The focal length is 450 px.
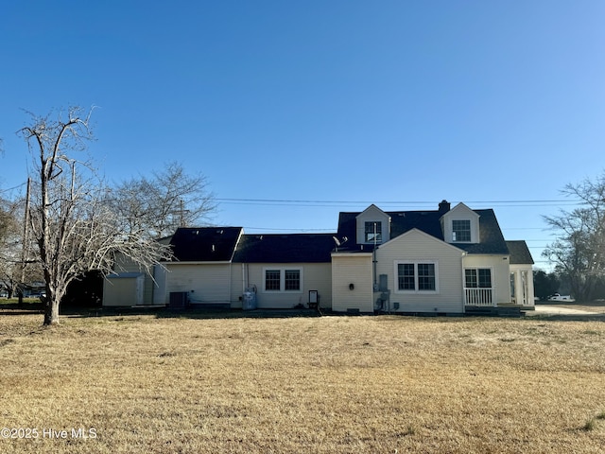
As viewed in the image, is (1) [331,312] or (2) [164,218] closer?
(1) [331,312]

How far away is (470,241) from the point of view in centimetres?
2452

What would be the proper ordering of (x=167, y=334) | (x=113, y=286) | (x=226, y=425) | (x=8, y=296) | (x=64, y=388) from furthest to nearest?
(x=8, y=296) → (x=113, y=286) → (x=167, y=334) → (x=64, y=388) → (x=226, y=425)

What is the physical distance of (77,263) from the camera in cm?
1572

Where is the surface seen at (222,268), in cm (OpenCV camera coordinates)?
(-449, 231, 2539)

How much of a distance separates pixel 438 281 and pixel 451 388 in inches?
616

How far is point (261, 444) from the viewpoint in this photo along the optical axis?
4754mm

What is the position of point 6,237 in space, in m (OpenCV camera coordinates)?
(-15.87, 0.58, 24.20)

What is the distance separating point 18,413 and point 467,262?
21.8 meters

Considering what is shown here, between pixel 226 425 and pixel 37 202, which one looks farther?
pixel 37 202

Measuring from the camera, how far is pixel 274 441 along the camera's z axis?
482 cm

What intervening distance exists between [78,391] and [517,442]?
606 centimetres

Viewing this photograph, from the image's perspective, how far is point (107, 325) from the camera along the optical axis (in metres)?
15.6

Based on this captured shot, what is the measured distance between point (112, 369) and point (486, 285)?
64.2ft

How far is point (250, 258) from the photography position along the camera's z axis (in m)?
25.4

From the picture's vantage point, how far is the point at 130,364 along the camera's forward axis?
9016 mm

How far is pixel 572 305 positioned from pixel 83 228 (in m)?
32.2

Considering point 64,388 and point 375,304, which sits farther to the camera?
point 375,304

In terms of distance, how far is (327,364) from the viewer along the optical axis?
887 cm

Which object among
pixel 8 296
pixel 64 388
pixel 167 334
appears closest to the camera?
pixel 64 388

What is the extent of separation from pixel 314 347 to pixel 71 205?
32.0ft

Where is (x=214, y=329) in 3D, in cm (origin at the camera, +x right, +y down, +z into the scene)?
(-286, 332, 1462)

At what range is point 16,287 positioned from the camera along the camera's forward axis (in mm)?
27109
